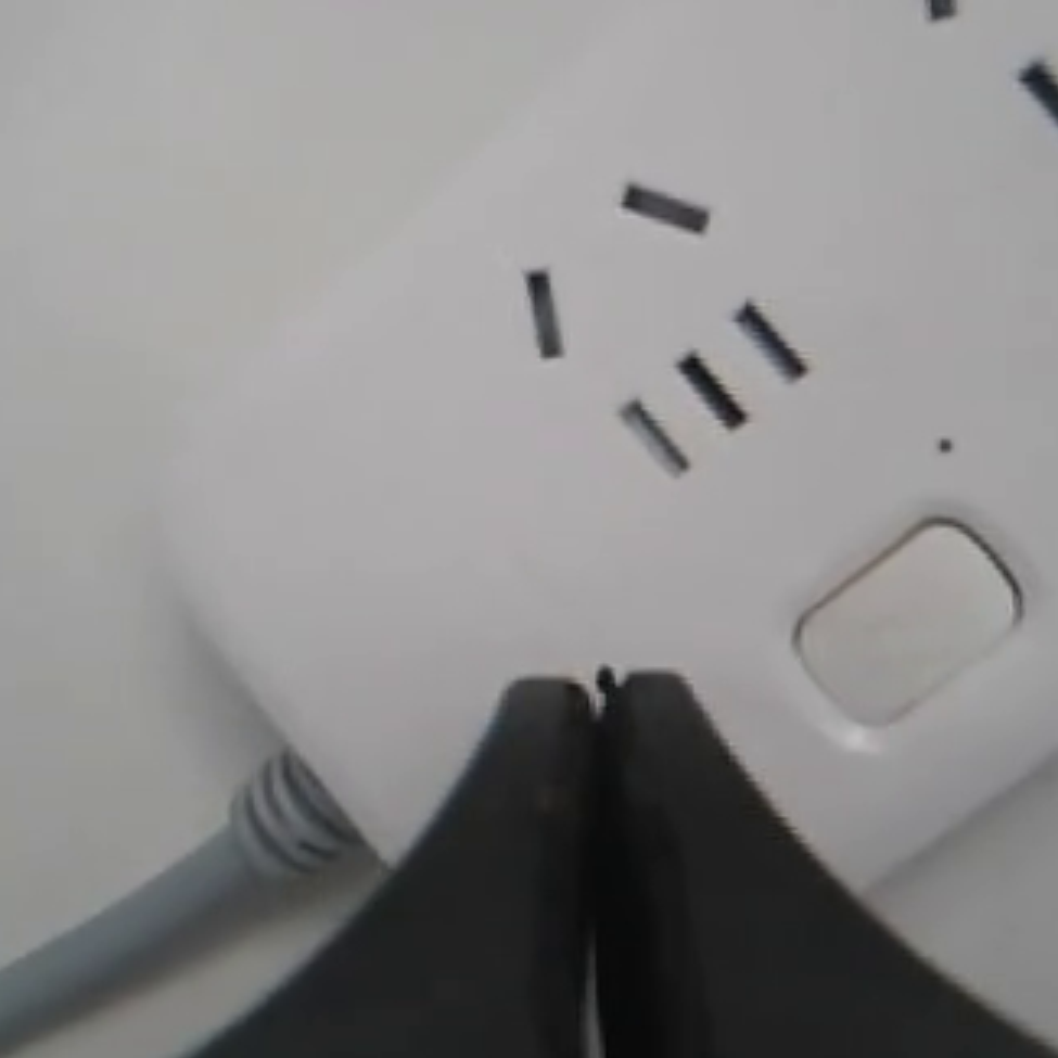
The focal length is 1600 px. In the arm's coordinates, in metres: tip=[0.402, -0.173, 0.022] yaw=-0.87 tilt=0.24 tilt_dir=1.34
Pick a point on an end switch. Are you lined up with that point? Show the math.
End switch: at (909, 623)
Where the gripper would land: (657, 688)
Error right in the image ~ 0.022 m
Error up in the image ~ 0.015 m
Image right, in the arm's axes = (cos(yaw), sin(yaw)) = (cos(-0.87), sin(-0.87)) = (0.645, -0.764)
Image up, in the arm's axes = (-sin(yaw), cos(yaw)) = (0.764, 0.645)
Move = error right * image right + error up * image up = 0.022 * (0.645, -0.764) + 0.015 * (0.764, 0.645) = (0.026, -0.007) m
Target = tip + move = (0.402, -0.173) + (0.026, -0.007) = (0.428, -0.180) m
Distance to move = sqrt(0.026**2 + (-0.007)**2) = 0.027 m
Lined up (within 0.02 m)? 0.027 >= 0.02, so no
